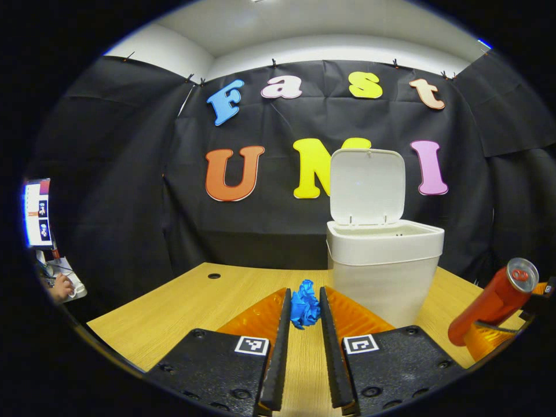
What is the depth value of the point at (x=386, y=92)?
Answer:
65.6 cm
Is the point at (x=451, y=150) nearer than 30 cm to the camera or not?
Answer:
no
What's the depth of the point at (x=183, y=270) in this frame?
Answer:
81.0 cm
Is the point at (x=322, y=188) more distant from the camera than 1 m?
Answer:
no
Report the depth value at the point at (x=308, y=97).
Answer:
74.8 cm
